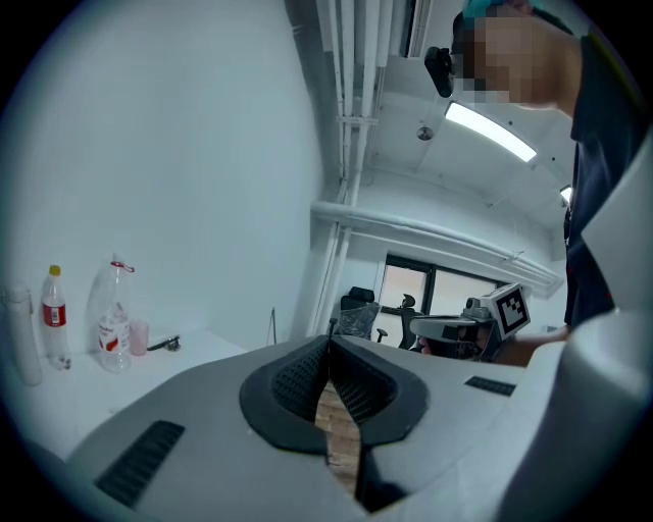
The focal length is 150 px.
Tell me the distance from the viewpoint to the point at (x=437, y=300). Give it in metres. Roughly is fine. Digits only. 2.3
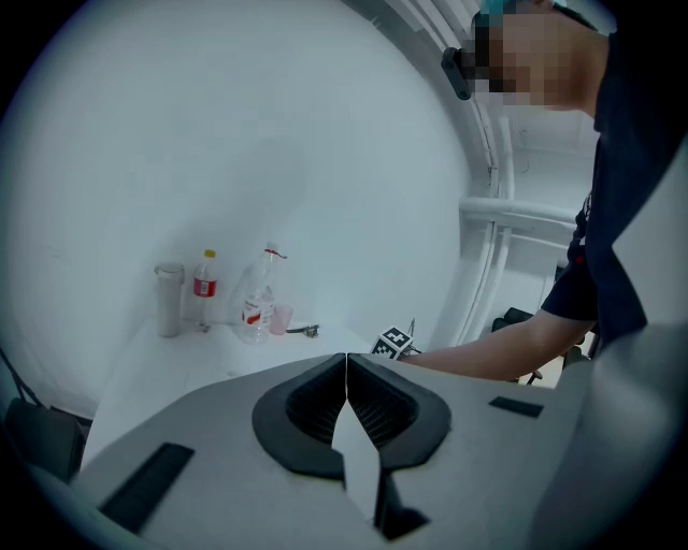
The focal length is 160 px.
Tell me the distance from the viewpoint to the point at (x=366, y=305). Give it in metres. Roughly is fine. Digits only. 0.9
